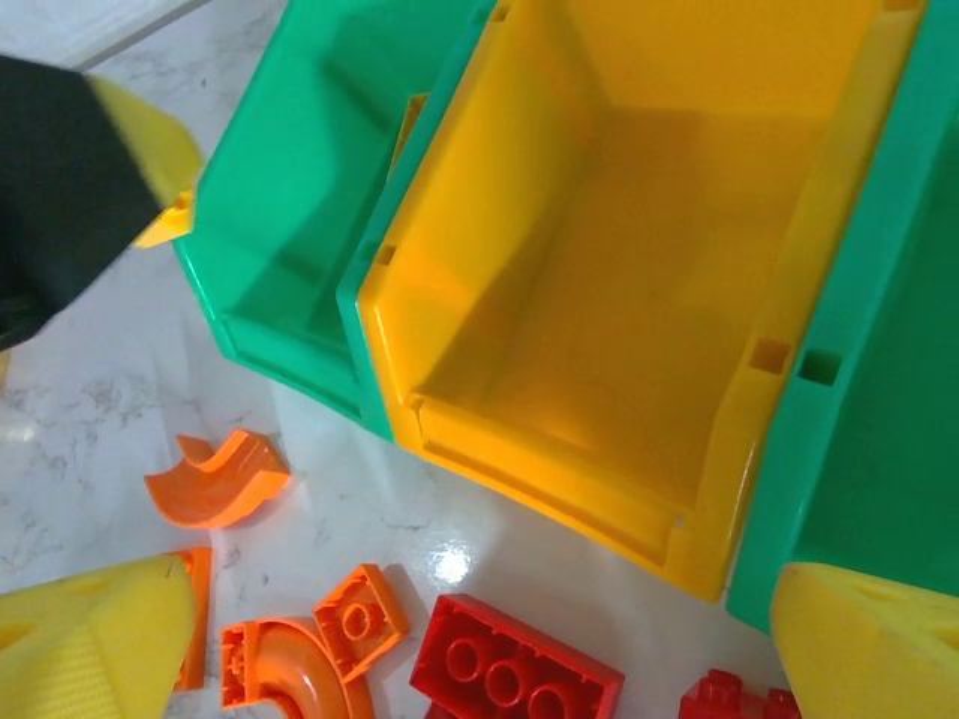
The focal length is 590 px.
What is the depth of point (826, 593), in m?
0.08
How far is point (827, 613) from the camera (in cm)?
8.0
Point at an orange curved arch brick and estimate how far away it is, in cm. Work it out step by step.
Position in the image: (218, 487)
Edge pixels: (214, 450), (222, 526)
Span in the image = √((222 - 214)² + (526 - 450)²) = 76 px
Actual span ≈ 3.7 cm
Distance = focal length · actual span / span in the image = 590 · 3.7 / 76 = 28.7 cm
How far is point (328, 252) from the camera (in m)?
0.31
